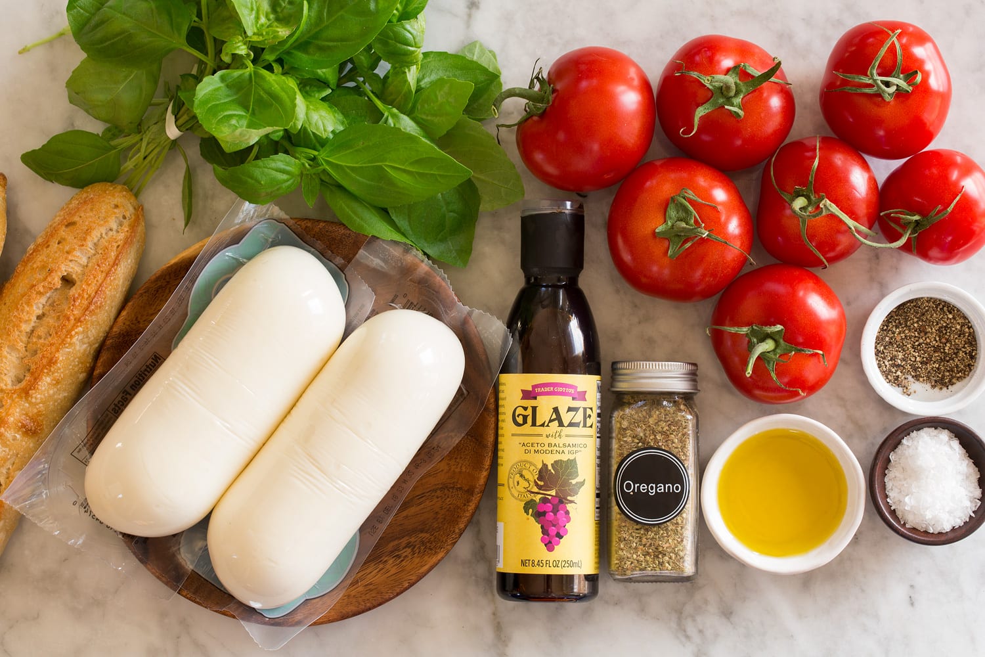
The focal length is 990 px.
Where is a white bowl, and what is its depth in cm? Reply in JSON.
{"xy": [819, 550], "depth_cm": 48.3}
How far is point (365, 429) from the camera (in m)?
0.43
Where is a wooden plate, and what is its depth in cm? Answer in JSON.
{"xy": [423, 499], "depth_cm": 49.1}
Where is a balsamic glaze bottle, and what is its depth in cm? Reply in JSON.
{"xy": [549, 420], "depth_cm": 46.2}
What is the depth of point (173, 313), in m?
0.47
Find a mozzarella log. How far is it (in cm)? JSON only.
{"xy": [335, 457], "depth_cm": 43.2}
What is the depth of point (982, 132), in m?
0.50
